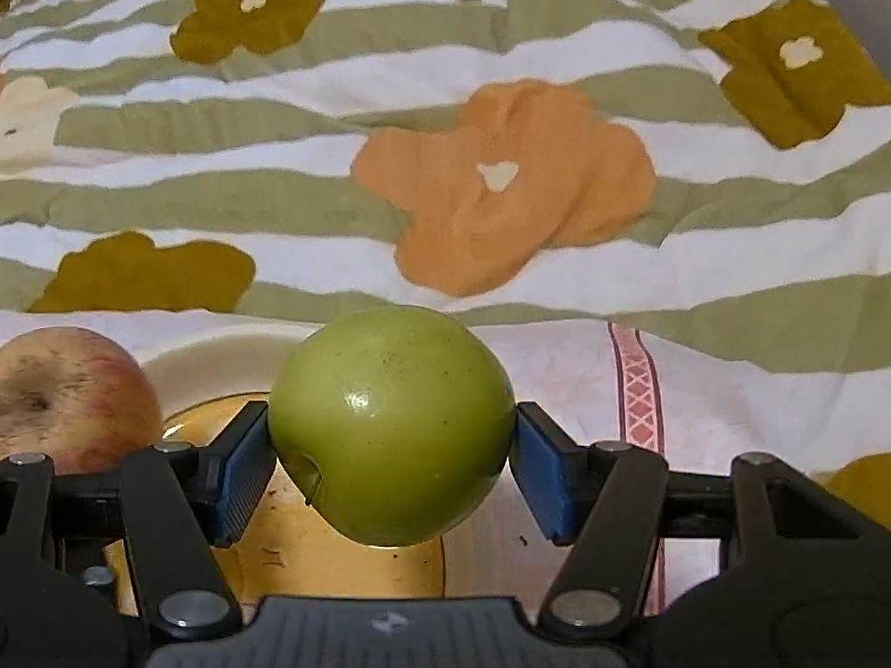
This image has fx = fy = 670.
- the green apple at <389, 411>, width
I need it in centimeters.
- 4.6 centimetres
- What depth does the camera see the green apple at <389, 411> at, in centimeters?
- 11.8 centimetres
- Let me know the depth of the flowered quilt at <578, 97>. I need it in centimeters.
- 62.6 centimetres
